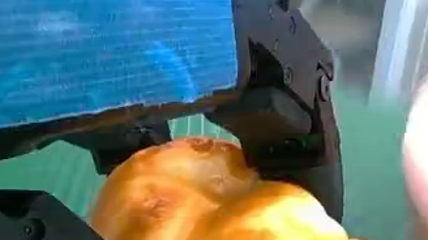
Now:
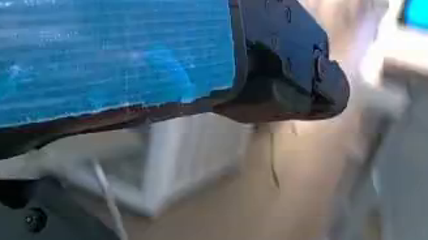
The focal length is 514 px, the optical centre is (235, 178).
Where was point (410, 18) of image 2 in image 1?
out of view
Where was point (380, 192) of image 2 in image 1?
out of view
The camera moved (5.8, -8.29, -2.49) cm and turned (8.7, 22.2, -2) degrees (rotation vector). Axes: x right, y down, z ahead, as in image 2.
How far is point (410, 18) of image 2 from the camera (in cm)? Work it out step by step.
Same point in image 1: out of view, so can't triangulate
Depth by eye ≈ 109.9 cm
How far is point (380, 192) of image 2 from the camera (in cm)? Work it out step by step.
Same point in image 1: out of view, so can't triangulate
Depth by eye ≈ 104.4 cm
